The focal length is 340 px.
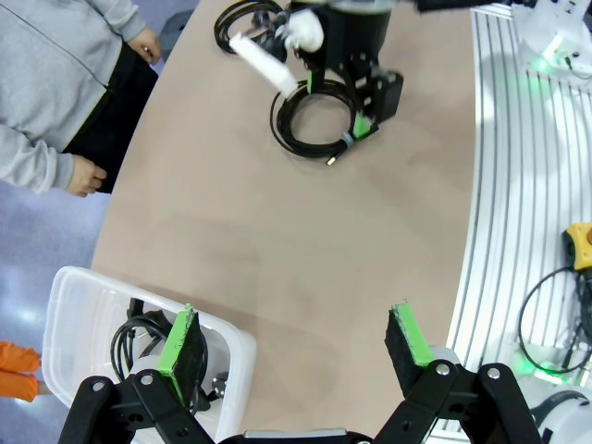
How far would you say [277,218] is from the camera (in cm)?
47.6

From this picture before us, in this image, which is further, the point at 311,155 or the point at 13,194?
the point at 13,194

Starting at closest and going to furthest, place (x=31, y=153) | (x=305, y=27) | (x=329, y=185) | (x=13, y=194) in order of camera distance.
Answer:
1. (x=305, y=27)
2. (x=329, y=185)
3. (x=31, y=153)
4. (x=13, y=194)

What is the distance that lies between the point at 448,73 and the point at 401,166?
0.631 ft

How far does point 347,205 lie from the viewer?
45.6cm

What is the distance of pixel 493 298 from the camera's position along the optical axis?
50.9 centimetres

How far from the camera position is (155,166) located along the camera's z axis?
0.552 meters

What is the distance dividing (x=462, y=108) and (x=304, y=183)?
27.1 centimetres

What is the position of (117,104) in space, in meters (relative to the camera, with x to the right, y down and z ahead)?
(-0.429, -0.301, 0.693)

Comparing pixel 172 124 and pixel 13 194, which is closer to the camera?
pixel 172 124

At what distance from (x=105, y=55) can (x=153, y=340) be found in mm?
647

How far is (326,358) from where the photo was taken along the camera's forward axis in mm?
417

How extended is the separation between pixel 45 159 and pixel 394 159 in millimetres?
677

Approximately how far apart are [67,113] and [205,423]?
66.7cm

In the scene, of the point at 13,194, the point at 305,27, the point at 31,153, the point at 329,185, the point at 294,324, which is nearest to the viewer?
the point at 305,27

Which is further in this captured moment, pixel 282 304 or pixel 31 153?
pixel 31 153

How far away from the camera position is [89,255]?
1.680m

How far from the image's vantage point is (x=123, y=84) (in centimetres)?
69.0

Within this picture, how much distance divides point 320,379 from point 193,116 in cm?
47.7

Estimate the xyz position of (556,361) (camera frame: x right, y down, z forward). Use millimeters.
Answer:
(469, 237, 433)

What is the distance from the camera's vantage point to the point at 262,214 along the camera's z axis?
0.483 meters

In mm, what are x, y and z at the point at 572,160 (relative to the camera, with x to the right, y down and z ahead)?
(578, -142, 514)

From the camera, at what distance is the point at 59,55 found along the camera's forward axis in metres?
0.502
